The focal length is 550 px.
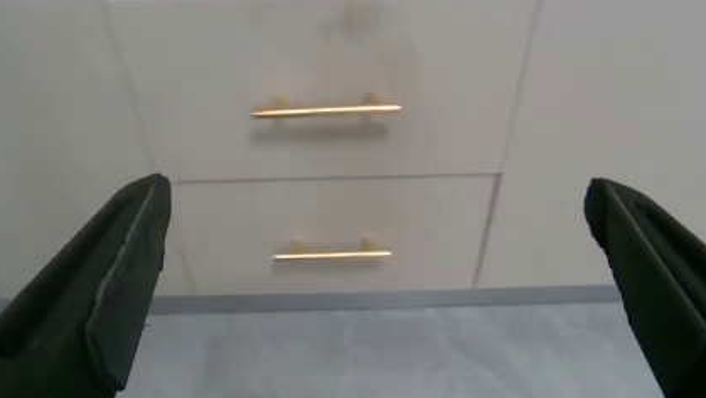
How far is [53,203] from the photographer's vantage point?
0.65 metres

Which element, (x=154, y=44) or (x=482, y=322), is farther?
(x=482, y=322)

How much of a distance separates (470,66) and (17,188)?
1.718 ft

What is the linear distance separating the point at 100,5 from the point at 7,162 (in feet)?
0.77

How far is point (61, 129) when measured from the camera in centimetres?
57.8

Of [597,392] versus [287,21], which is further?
[597,392]

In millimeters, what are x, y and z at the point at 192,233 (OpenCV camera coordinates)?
(-200, 43, 685)

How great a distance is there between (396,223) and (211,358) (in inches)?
13.66

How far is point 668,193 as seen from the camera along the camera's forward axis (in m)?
0.68

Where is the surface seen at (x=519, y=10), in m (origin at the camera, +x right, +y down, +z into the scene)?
(0.153, -0.173, 0.513)

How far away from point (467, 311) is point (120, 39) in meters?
0.63

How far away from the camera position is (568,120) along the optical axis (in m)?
0.60

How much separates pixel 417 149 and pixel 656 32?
0.26m

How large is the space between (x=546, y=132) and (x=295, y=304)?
0.46 meters

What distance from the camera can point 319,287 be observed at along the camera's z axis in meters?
0.76

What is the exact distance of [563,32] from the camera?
1.739 feet

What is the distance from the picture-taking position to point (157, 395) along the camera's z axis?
74.9cm

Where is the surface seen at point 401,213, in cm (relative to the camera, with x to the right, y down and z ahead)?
(5.8, 1.8, 67.3)

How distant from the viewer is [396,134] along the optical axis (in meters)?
0.60

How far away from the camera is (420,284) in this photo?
2.508 ft
